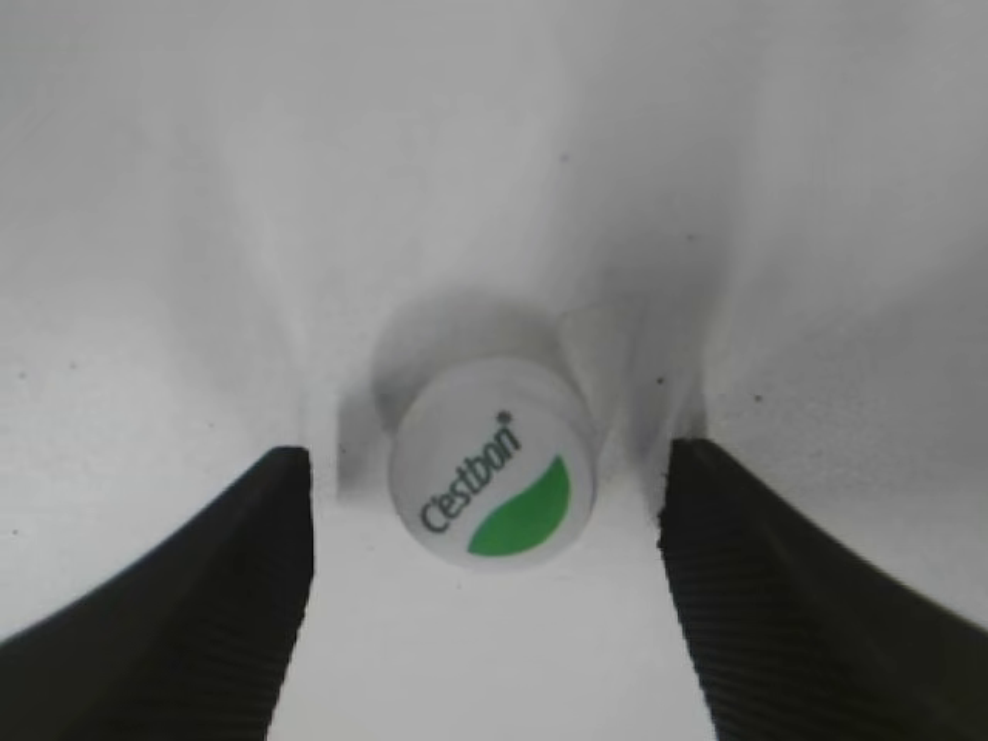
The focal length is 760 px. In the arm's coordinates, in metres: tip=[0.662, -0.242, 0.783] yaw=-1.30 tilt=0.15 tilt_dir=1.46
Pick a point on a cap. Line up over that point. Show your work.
Cap: at (490, 477)
Spot straight below the gripper: (490, 500)
Gap right in the image ≈ 0.001 m
Gap up in the image ≈ 0.010 m
Image right, in the arm's axes = (cos(yaw), sin(yaw)) = (cos(-1.30), sin(-1.30)) = (0.267, -0.964)
Image up, in the arm's axes = (-sin(yaw), cos(yaw)) = (0.964, 0.267)
Move = gap right × image right + gap up × image up = 0.001 × (0.267, -0.964) + 0.010 × (0.964, 0.267) = (0.010, 0.002) m
Goal = tip + move = (0.662, -0.242) + (0.010, 0.002) = (0.672, -0.240) m
Length of the move = √(0.010² + 0.002²) = 0.010 m
Already lined up (within 0.02 m)? 0.010 < 0.02, so yes
